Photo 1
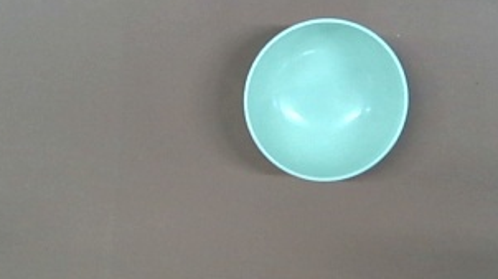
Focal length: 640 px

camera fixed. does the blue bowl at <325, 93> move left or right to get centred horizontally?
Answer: left
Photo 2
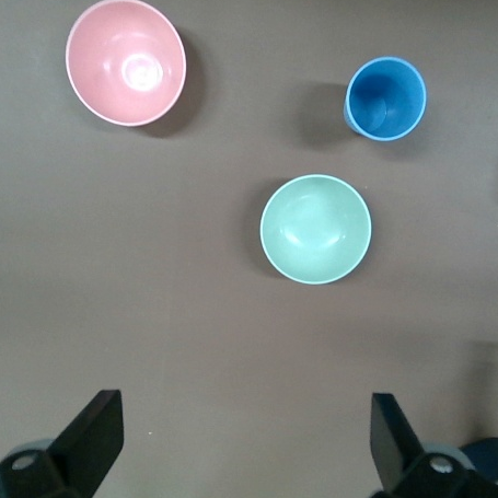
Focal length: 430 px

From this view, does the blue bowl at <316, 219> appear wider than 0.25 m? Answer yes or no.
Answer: no
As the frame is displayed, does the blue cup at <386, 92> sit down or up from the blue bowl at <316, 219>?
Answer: up
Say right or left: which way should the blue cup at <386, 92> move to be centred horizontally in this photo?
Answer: left
